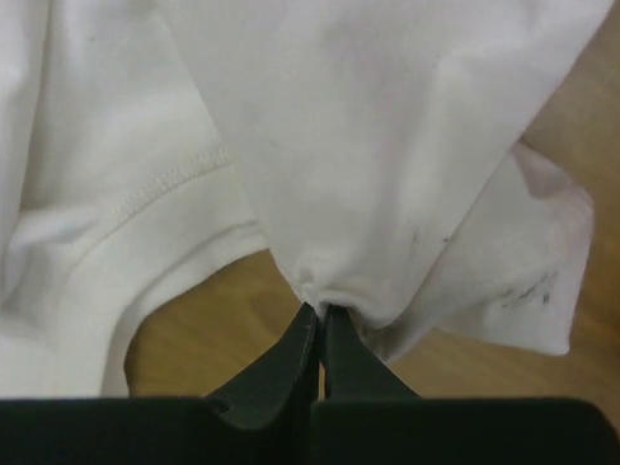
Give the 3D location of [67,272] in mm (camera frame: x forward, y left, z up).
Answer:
(184, 87, -14)

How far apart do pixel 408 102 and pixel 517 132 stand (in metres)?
0.031

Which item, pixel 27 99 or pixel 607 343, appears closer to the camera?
pixel 27 99

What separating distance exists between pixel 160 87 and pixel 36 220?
62 mm

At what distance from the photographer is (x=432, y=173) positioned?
0.446 ft

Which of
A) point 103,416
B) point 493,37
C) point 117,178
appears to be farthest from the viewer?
point 117,178

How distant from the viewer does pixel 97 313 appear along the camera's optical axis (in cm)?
18.7

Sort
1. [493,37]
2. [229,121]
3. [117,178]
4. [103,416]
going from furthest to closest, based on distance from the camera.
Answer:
1. [117,178]
2. [229,121]
3. [493,37]
4. [103,416]

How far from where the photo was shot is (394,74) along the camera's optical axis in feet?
0.429

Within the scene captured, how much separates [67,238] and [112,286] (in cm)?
2.2

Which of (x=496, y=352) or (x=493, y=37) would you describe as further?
(x=496, y=352)

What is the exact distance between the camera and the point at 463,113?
0.132m

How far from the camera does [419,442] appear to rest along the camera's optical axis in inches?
1.22

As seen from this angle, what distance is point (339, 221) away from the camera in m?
0.138

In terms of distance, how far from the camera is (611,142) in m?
0.145

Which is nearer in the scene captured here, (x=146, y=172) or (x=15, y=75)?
(x=15, y=75)

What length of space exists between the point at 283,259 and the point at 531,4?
9.5 centimetres

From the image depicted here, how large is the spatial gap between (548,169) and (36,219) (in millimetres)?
165

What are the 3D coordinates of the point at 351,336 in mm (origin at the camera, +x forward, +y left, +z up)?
(112, -9, -23)

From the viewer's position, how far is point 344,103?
13.2 cm

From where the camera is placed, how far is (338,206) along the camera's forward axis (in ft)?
0.452

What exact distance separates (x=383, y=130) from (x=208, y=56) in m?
0.052

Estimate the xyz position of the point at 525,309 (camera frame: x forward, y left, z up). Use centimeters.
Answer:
(14.5, -6.5, -2.3)
